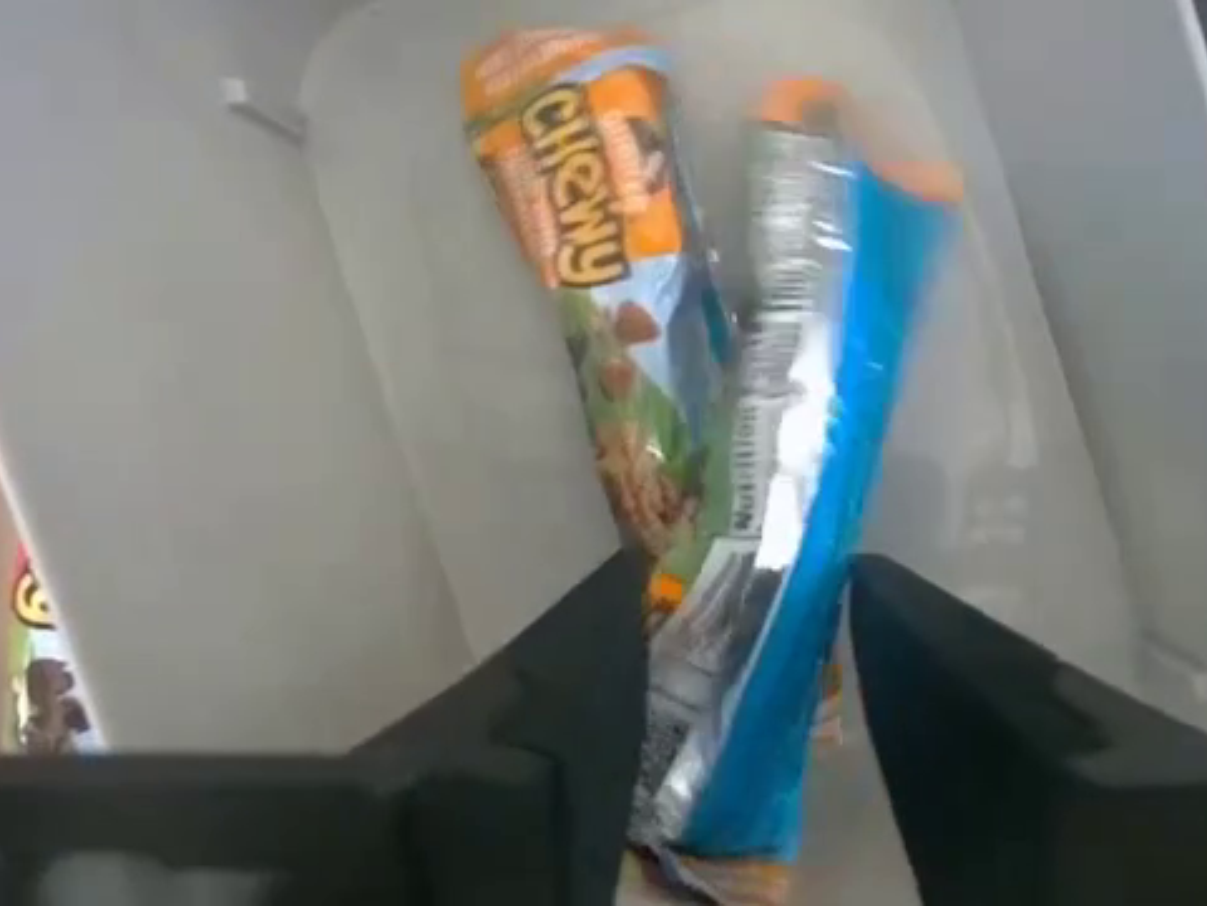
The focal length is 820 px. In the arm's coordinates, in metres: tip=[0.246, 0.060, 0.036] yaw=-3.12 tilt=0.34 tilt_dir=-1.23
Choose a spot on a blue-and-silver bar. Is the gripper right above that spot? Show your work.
Blue-and-silver bar: pixel (795, 479)
Going straight down, the gripper lands at: (756, 593)
Gap right in the image ≈ 0.005 m
Gap up in the image ≈ 0.016 m
Image right, in the arm's axes = (cos(yaw), sin(yaw)) = (cos(-3.12), sin(-3.12)) = (-1.000, -0.022)
Image up, in the arm's axes = (-sin(yaw), cos(yaw)) = (0.022, -1.000)
Move = gap right · image right + gap up · image up = 0.005 · (-1.000, -0.022) + 0.016 · (0.022, -1.000) = (-0.005, -0.016) m
Goal = tip + move = (0.246, 0.060) + (-0.005, -0.016) = (0.241, 0.044) m
Distance to move = √((-0.005)² + (-0.016)²) = 0.017 m
Lined up (within 0.02 m)? 0.017 < 0.02, so yes
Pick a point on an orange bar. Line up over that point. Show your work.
Orange bar: pixel (594, 278)
Going straight down, the gripper lands at: (756, 593)
Gap right in the image ≈ -0.026 m
Gap up in the image ≈ 0.046 m
Image right, in the arm's axes = (cos(yaw), sin(yaw)) = (cos(-3.12), sin(-3.12)) = (-1.000, -0.022)
Image up, in the arm's axes = (-sin(yaw), cos(yaw)) = (0.022, -1.000)
Move = gap right · image right + gap up · image up = -0.026 · (-1.000, -0.022) + 0.046 · (0.022, -1.000) = (0.027, -0.045) m
Goal = tip + move = (0.246, 0.060) + (0.027, -0.045) = (0.273, 0.015) m
Distance to move = √(0.027² + (-0.045)²) = 0.052 m
Lined up before moving (within 0.02 m)? 0.052 ≥ 0.02, so no
